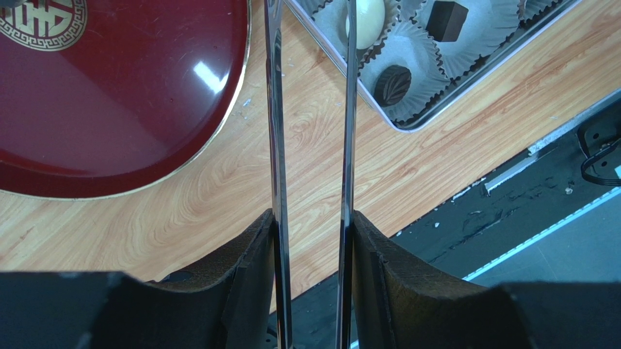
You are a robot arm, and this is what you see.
Cropping away the half of the image without the part of the red plate at x=122, y=69, which half would be kept, right or left?
left
Sliding the red plate at x=122, y=69 straight sideways out of the frame, which way is the longer trip, right or left?
right
